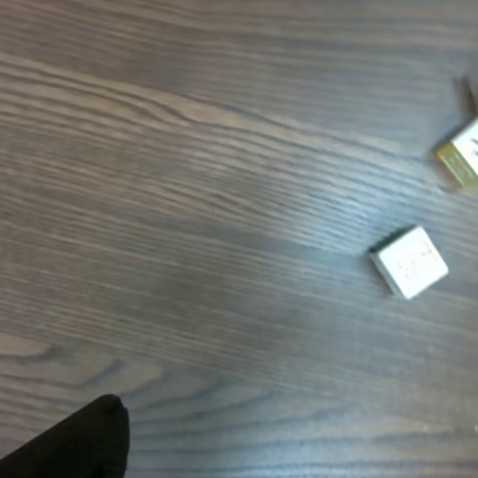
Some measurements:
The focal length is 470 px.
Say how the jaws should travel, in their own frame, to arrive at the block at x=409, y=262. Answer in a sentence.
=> Go 57 mm to the right, 45 mm down and 161 mm forward.
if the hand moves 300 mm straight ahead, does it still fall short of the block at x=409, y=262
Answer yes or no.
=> no
